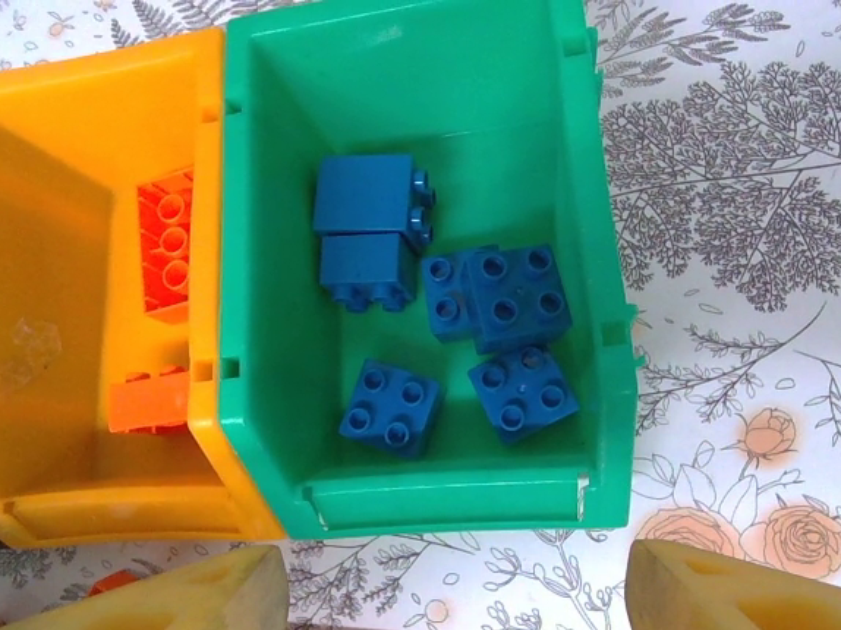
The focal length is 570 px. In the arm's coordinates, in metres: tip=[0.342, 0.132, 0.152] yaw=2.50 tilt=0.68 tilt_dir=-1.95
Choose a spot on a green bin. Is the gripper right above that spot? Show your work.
Green bin: pixel (459, 506)
Spot straight below the gripper: (518, 521)
Error right in the image ≈ -0.019 m
Error up in the image ≈ 0.006 m
Image right, in the arm's axes = (cos(yaw), sin(yaw)) = (cos(2.50), sin(2.50)) = (-0.801, 0.598)
Image up, in the arm's axes = (-sin(yaw), cos(yaw)) = (-0.598, -0.801)
Move = error right * image right + error up * image up = -0.019 * (-0.801, 0.598) + 0.006 * (-0.598, -0.801) = (0.012, -0.016) m
New position = tip + move = (0.342, 0.132) + (0.012, -0.016) = (0.354, 0.116) m
Distance to move = sqrt(0.012^2 + (-0.016)^2) = 0.02000 m
Lined up (within 0.02 m)? 0.02000 >= 0.02, so no
